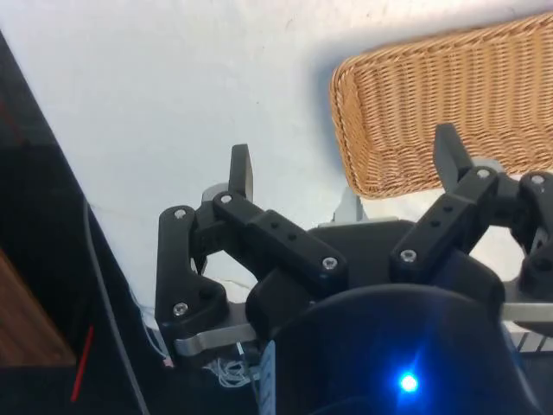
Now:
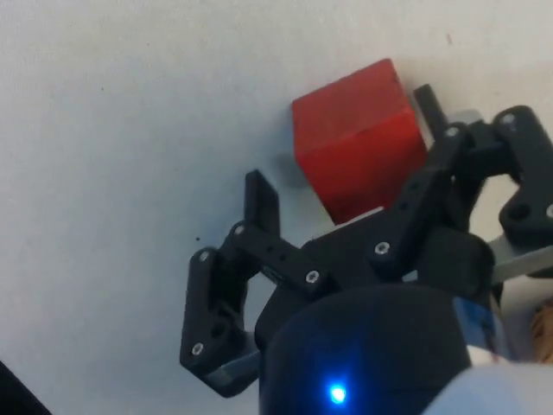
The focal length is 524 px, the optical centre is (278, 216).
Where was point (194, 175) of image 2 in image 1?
out of view
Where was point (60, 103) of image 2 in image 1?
out of view
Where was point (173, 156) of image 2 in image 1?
out of view
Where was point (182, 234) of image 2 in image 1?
out of view
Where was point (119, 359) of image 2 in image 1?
[95, 65]
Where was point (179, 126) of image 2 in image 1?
out of view
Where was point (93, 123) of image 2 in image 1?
out of view
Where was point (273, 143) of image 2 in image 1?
out of view
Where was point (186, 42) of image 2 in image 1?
out of view
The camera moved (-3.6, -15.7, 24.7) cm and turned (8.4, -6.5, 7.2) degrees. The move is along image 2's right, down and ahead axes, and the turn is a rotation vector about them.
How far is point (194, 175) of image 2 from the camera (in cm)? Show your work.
Match in image 1: out of view, so can't triangulate
Depth ≈ 27.9 cm
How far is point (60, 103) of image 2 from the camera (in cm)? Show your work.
Match in image 1: out of view, so can't triangulate
Depth ≈ 25.4 cm
